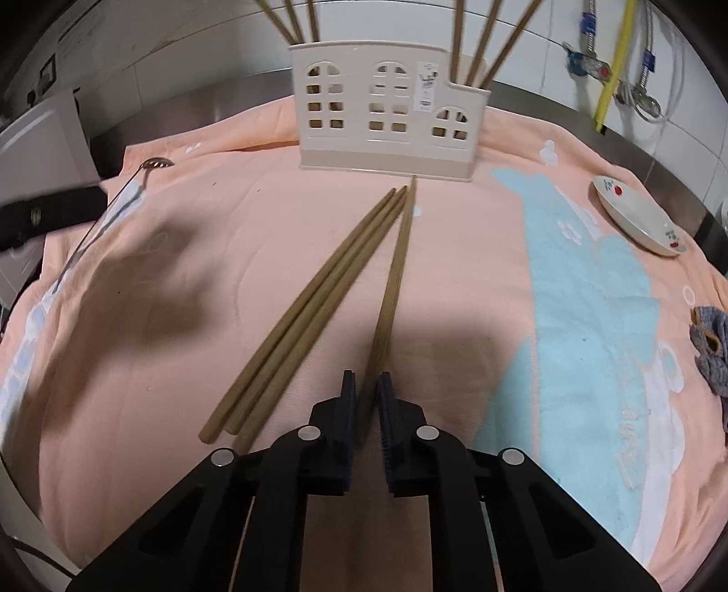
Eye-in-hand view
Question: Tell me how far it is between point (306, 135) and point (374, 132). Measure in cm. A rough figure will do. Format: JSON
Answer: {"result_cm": 7}

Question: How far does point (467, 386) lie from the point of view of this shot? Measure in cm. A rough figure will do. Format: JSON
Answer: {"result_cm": 13}

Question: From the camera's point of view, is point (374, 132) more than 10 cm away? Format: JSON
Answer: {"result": true}

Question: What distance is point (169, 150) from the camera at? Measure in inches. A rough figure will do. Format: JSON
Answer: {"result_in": 13}

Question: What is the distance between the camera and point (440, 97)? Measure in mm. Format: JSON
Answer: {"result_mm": 195}

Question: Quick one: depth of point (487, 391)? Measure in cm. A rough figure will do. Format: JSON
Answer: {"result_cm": 13}

